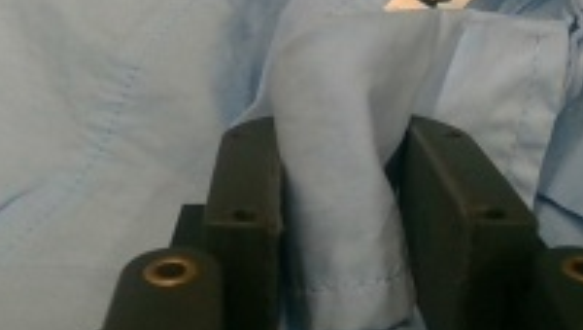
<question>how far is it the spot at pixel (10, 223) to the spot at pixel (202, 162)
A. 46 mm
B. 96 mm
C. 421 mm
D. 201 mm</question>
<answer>A.</answer>
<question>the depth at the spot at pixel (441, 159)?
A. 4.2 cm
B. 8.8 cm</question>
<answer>B.</answer>
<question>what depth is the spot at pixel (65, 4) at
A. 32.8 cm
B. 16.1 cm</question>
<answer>B.</answer>
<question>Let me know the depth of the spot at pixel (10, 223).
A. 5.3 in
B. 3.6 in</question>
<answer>A.</answer>
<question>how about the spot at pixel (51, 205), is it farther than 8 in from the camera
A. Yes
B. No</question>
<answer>B.</answer>
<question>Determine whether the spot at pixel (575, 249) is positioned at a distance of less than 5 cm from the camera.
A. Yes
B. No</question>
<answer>B.</answer>
